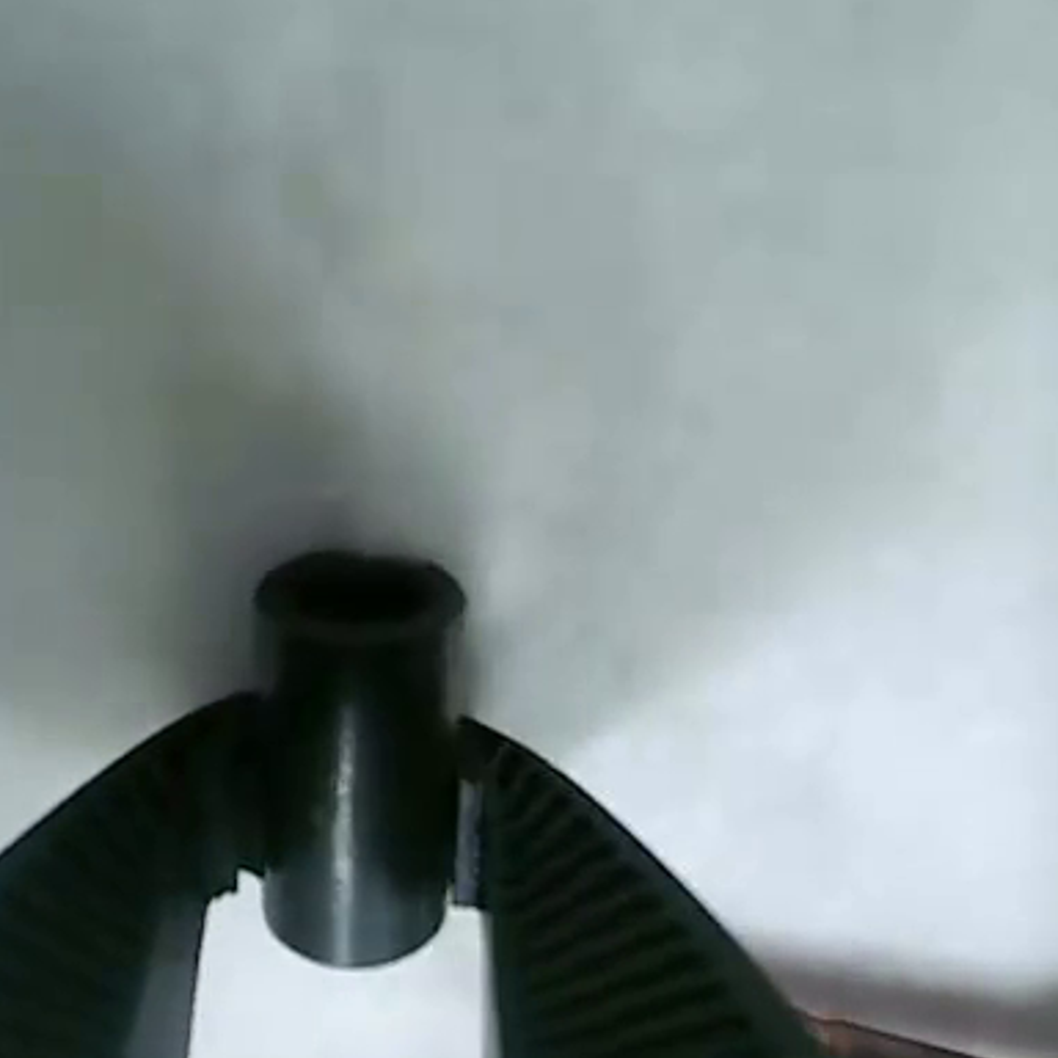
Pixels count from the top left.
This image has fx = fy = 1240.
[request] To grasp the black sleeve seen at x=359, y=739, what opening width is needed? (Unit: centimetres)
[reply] 1.7 centimetres
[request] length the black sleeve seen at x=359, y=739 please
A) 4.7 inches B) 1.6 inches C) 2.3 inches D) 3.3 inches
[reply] B
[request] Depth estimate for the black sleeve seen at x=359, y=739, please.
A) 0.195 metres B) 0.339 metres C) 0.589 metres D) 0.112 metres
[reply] D
